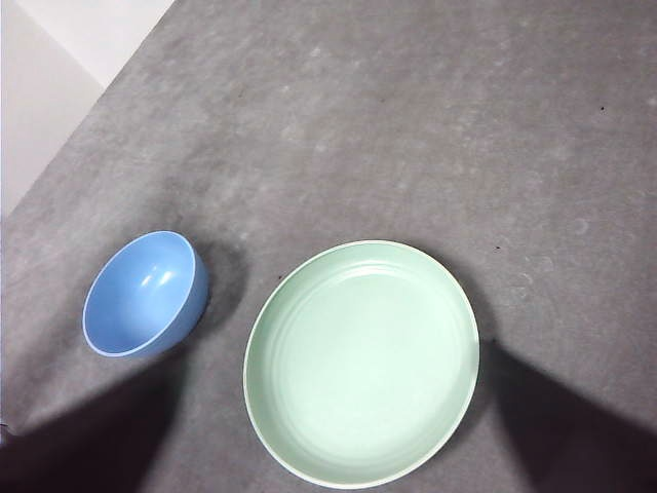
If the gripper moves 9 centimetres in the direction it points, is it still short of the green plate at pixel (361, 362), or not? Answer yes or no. Yes.
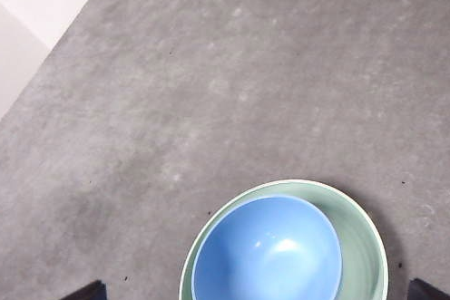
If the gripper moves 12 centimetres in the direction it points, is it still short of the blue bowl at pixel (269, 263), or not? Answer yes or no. Yes.
